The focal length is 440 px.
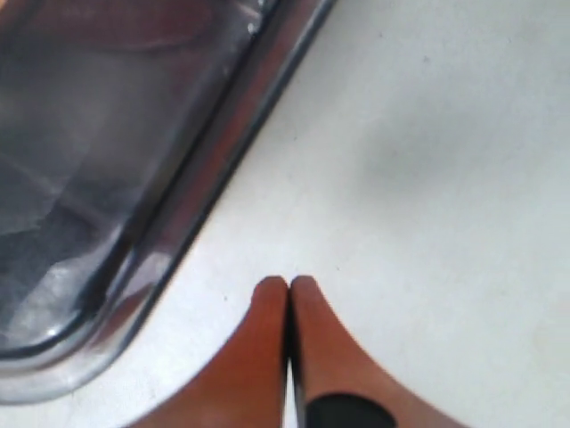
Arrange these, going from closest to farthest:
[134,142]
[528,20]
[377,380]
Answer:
[377,380], [528,20], [134,142]

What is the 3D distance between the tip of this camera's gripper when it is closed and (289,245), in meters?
0.050

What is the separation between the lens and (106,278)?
18.0cm

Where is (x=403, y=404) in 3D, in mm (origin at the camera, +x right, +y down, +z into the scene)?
(17, 30, 64)

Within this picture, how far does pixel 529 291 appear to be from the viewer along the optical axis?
157 mm

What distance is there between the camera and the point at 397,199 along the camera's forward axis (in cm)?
16.0

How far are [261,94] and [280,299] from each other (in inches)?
3.45

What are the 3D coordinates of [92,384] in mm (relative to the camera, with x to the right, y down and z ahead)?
(-81, 81, 188)

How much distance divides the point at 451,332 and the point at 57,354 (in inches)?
6.22

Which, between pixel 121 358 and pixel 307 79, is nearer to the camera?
pixel 307 79

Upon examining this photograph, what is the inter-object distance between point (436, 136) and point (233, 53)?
79mm

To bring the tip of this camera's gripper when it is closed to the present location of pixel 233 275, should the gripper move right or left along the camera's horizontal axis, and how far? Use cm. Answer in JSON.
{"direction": "left", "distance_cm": 2.2}

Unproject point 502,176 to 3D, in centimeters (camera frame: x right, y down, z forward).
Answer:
(7.6, -0.6, 15.4)

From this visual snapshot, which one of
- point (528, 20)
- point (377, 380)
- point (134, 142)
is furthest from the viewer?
point (134, 142)

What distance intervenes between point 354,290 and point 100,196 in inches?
4.19

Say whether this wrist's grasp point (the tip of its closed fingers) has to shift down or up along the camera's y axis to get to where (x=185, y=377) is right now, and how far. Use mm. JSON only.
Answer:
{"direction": "down", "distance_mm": 43}

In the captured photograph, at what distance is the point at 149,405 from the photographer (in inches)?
7.28

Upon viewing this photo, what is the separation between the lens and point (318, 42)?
15.8cm

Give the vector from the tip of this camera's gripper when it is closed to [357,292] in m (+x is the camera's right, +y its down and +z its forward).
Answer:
(0.026, 0.006, 0.047)

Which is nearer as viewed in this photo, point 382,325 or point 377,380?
point 377,380

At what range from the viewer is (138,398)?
0.185 m

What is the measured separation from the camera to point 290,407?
0.568ft

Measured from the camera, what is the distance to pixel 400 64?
15.6 cm

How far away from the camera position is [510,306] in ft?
0.519

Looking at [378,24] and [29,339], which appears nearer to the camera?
[378,24]

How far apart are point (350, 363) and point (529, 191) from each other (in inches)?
4.37

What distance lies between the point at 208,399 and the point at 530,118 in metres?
0.140
